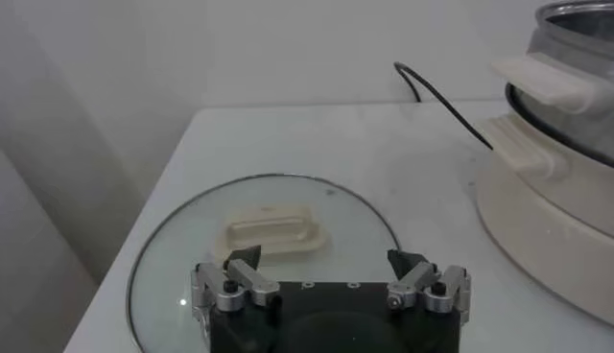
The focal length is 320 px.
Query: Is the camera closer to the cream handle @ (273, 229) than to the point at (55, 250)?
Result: yep
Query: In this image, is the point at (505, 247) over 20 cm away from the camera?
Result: yep
